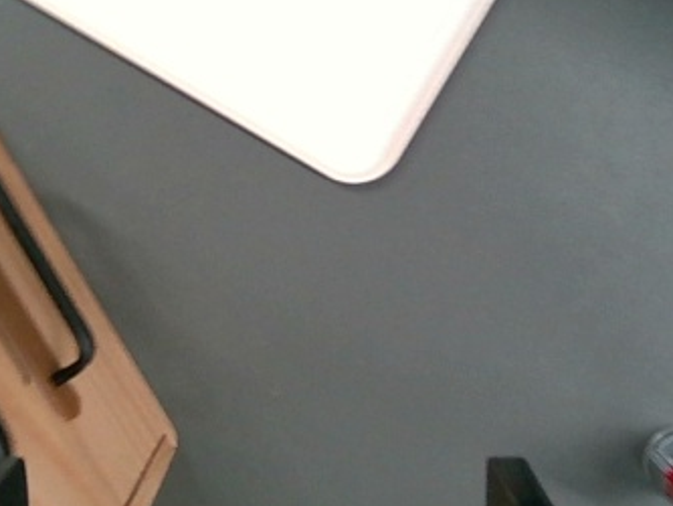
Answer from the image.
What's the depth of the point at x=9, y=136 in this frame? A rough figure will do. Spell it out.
fifty-five centimetres
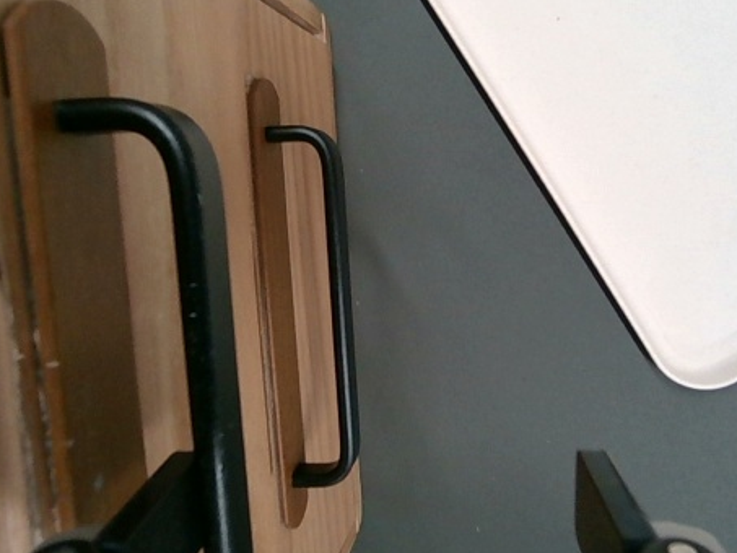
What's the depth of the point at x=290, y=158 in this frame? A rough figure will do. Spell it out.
thirty centimetres
